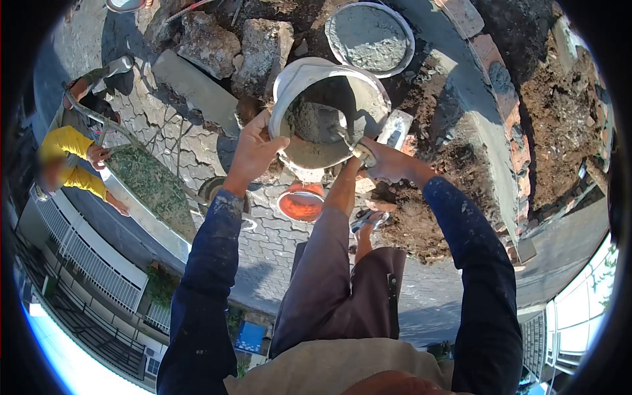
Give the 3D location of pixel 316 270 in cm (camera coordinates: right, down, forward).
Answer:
(0.1, 18.0, 48.6)

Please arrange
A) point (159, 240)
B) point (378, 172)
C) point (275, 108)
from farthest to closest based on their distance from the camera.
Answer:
point (159, 240) > point (378, 172) > point (275, 108)

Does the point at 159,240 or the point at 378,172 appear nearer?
the point at 378,172

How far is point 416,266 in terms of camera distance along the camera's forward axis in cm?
154.6

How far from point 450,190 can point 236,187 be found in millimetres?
367

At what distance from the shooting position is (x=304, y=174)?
0.74 meters

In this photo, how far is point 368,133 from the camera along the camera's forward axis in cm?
43.2

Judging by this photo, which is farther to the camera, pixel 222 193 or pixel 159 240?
pixel 159 240

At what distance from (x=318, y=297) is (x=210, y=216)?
318 millimetres

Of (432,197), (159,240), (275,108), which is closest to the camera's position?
(275,108)

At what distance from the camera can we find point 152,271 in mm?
4116

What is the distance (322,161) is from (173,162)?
119.3cm

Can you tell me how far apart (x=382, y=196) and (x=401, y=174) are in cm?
69.4

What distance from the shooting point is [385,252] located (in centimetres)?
72.0

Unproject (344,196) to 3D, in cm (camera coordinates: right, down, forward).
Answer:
(8.9, -0.7, 64.5)

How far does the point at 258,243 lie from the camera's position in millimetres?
1732

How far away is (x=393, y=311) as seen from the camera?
45.5 cm

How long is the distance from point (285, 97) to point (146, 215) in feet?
3.98

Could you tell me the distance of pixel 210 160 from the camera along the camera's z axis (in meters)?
1.11

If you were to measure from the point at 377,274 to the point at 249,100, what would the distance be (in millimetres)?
742

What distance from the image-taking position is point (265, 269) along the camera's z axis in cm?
223.0

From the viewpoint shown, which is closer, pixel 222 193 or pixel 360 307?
pixel 222 193

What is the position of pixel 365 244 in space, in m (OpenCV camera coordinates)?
(0.248, 0.232, 0.979)
